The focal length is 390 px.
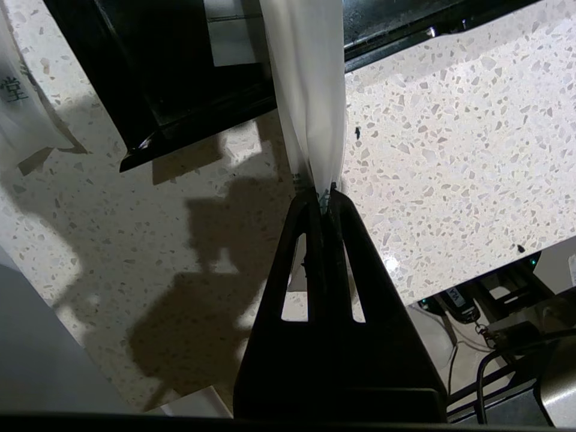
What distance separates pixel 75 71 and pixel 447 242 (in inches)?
8.16

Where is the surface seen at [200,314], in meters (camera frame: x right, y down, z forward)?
(-0.051, 0.056, 0.223)

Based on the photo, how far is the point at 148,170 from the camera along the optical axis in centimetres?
19.2

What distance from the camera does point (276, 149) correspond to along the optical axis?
0.19 m

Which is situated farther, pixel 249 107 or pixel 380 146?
pixel 380 146

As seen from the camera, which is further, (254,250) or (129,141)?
(254,250)

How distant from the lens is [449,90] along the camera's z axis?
190mm

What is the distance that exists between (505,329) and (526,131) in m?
0.47

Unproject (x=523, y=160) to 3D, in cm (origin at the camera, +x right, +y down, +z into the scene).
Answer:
(12.5, -3.0, 20.5)

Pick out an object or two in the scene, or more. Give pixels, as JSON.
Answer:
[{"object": "packet", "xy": [309, 90]}]

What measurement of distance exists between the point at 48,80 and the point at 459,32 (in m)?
0.17

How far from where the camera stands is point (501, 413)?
30.2 cm

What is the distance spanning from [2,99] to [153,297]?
11.8cm

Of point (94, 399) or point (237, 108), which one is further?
point (94, 399)

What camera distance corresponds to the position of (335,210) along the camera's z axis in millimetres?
115

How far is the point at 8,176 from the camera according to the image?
187 millimetres

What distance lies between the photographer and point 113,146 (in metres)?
0.19

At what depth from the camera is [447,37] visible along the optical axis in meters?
0.18
